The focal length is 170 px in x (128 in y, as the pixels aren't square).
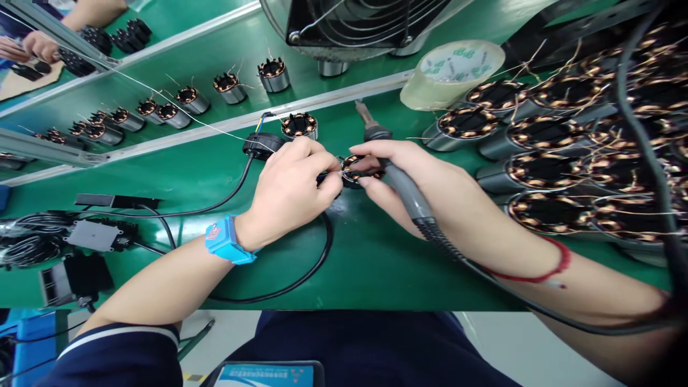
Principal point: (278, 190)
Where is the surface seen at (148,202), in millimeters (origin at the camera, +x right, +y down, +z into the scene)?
(-261, 33, 335)

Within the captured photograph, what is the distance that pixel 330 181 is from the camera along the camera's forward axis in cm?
16.1

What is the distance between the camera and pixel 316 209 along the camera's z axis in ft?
0.487

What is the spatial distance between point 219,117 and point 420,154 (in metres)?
0.400

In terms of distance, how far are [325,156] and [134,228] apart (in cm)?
38.4

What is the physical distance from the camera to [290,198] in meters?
0.136

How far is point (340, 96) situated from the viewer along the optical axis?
0.935ft

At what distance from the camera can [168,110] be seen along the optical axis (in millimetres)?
354

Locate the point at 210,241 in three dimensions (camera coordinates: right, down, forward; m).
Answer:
(-0.059, 0.060, 0.148)

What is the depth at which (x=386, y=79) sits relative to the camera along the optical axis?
0.282m

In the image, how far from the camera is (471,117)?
195 mm

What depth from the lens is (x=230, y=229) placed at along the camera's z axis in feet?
0.509

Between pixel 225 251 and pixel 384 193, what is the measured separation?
0.504 ft

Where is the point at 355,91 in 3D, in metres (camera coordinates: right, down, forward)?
(0.132, -0.222, 0.284)

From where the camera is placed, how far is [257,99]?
35.3cm
